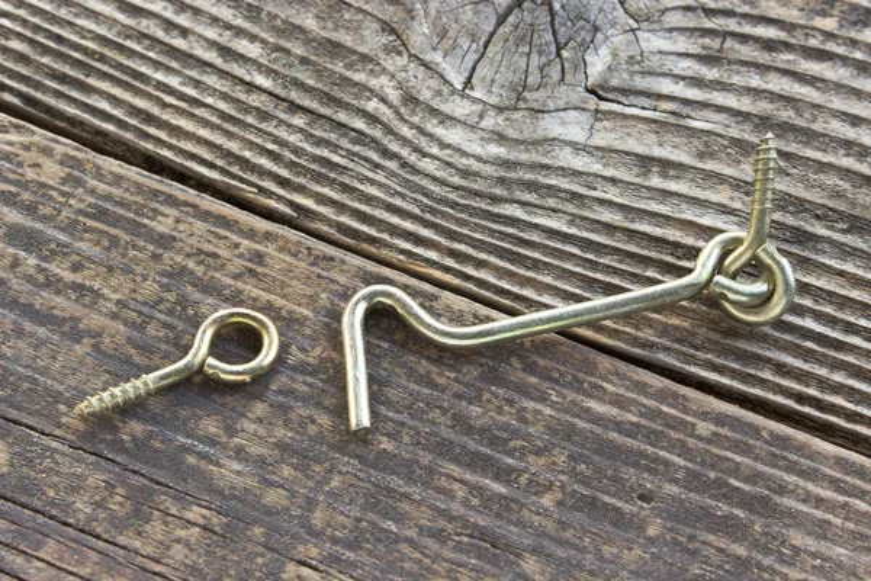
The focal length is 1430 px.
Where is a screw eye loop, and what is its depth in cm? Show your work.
Position in the image: (237, 368)
Endpoints: (190, 353), (277, 339)
Apparent size = √((277 - 190)² + (353 - 339)²) = 88 px
True size ≈ 1.5 cm
Distance from the camera = focal length × true size / apparent size = 1430 × 1.5 / 88 = 24.4 cm
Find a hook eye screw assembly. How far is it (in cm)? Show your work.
Position in the image: (604, 308)
Endpoints: (347, 360), (774, 252)
Apparent size = √((774 - 347)² + (360 - 252)²) = 440 px
True size ≈ 7.7 cm
Distance from the camera = focal length × true size / apparent size = 1430 × 7.7 / 440 = 25.0 cm
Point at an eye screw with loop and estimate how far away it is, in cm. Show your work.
Position in the image: (195, 363)
Endpoints: (76, 413), (276, 330)
Apparent size = √((276 - 76)² + (413 - 330)²) = 217 px
True size ≈ 3.7 cm
Distance from the camera = focal length × true size / apparent size = 1430 × 3.7 / 217 = 24.4 cm
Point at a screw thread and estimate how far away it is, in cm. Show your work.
Position in the image: (116, 397)
Endpoints: (76, 411), (153, 384)
Apparent size = √((153 - 76)² + (411 - 384)²) = 82 px
True size ≈ 1.4 cm
Distance from the camera = focal length × true size / apparent size = 1430 × 1.4 / 82 = 24.4 cm
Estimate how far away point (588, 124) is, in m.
0.266
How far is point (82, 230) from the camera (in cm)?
25.7
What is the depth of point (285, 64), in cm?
27.0
